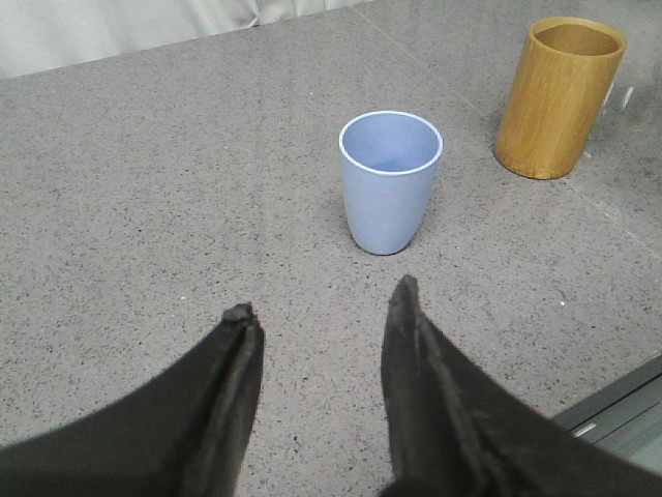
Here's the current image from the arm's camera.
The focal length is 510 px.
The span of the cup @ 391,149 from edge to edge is 68 millimetres.
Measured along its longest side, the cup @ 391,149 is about 118 millimetres.
